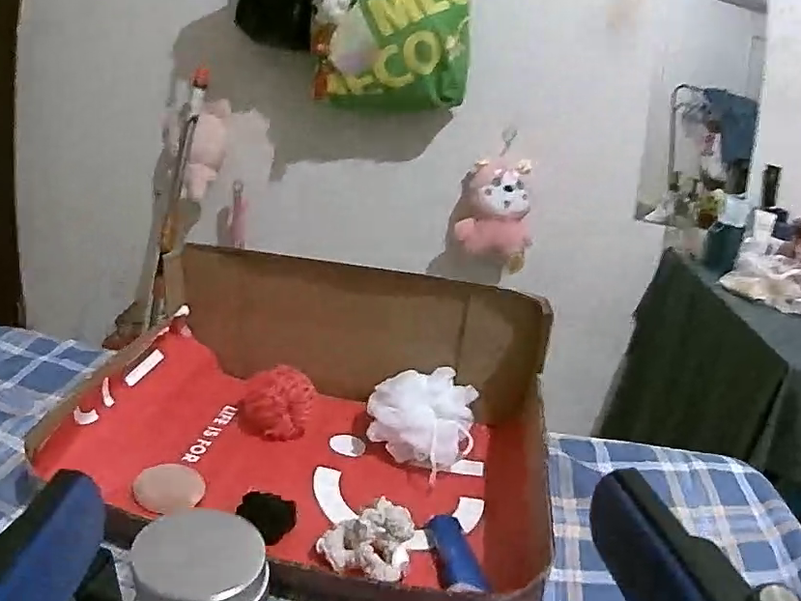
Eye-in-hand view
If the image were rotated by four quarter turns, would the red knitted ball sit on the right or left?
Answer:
Left.
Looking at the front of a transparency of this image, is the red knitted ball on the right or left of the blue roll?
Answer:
Left.
